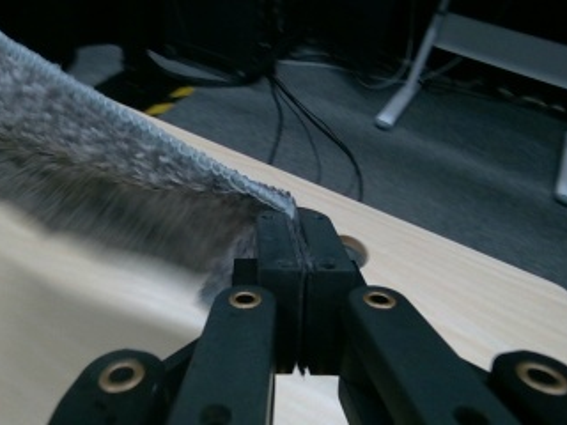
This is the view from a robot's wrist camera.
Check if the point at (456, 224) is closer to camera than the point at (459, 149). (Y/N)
Y.
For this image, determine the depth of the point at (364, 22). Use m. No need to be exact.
1.8
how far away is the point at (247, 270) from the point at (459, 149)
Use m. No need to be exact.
1.9
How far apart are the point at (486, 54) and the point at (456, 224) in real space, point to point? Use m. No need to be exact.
0.9
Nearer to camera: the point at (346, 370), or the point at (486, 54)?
point at (346, 370)
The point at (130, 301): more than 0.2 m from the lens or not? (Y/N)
Y.
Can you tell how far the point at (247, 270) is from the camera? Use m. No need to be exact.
0.1
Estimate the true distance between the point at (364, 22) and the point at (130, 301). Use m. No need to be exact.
1.8
